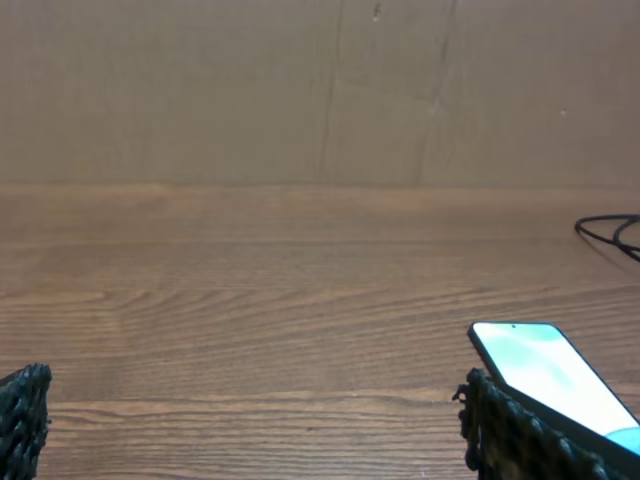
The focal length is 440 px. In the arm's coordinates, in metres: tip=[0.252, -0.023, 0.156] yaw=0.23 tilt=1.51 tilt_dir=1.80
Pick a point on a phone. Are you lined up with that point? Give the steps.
Phone: pixel (532, 359)
Spot straight below the gripper: below the image
Error right in the image ≈ 0.218 m
Error up in the image ≈ 0.176 m
Image right, in the arm's axes = (cos(yaw), sin(yaw)) = (cos(0.23), sin(0.23)) = (0.974, 0.228)
Image up, in the arm's axes = (-sin(yaw), cos(yaw)) = (-0.228, 0.974)
Move = error right × image right + error up × image up = 0.218 × (0.974, 0.228) + 0.176 × (-0.228, 0.974) = (0.172, 0.221) m
Target = tip + move = (0.252, -0.023) + (0.172, 0.221) = (0.424, 0.198) m
Length of the move = √(0.172² + 0.221²) = 0.280 m
Lined up (within 0.02 m)? 0.280 ≥ 0.02, so no
